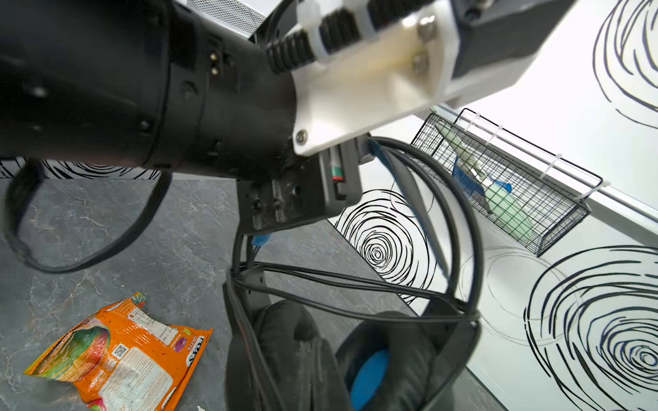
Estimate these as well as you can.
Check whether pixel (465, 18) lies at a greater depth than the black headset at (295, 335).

no

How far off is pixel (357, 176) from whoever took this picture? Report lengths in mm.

The camera is 130 mm from pixel (357, 176).

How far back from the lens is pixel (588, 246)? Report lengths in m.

0.525 m, roughly.

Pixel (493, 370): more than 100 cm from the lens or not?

no

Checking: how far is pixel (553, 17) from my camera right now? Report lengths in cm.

7.8 cm, roughly.

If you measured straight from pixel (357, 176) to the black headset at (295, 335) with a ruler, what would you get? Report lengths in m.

Around 0.130 m, point to point.

